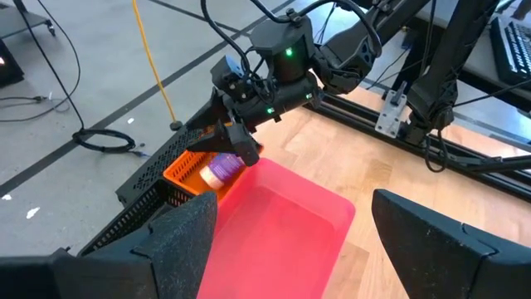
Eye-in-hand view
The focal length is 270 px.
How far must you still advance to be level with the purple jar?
32.6 cm
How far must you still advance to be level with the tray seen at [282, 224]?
29.6 cm
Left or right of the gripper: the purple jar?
left
